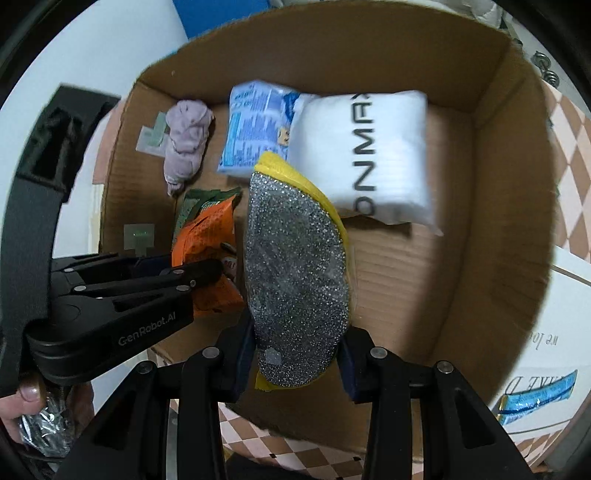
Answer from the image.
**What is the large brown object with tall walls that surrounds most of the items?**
It is an open cardboard box.

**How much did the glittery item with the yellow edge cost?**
Can't tell from the photo.

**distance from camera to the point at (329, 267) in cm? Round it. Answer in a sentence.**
It's 9 centimetres away.

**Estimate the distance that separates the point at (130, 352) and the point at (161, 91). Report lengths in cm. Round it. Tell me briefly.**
Straight line: 26 centimetres.

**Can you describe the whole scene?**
A wrist or gripper camera looks down into an open cardboard box holding several items, including a white pillow-shaped pack, a blue and white pack, an orange packet, a glittery grey item with a yellow edge and a bundled piece of greyish-purple fabric. Black gripper parts reach in from the left and bottom, and a hand is visible at the lower left. Around the box are a brown and cream checked surface and a slim blue packet on the right.

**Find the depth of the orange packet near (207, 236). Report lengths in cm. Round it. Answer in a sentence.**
It's 15 centimetres away.

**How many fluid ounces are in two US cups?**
16 fluid ounces

